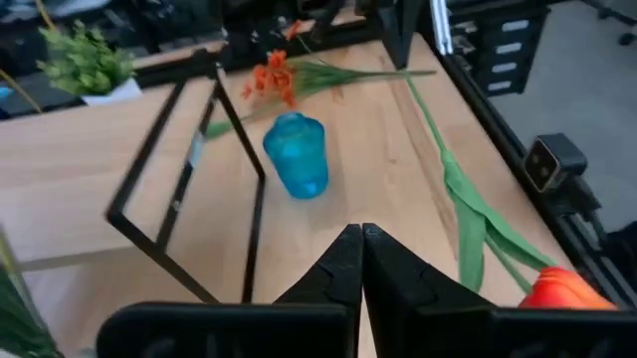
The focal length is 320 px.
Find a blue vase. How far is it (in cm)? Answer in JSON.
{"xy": [295, 137], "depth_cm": 34.5}
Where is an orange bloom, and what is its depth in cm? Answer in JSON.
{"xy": [297, 24], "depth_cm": 67.4}
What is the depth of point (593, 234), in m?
0.293
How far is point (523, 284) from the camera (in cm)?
28.3
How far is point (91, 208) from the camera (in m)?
0.229
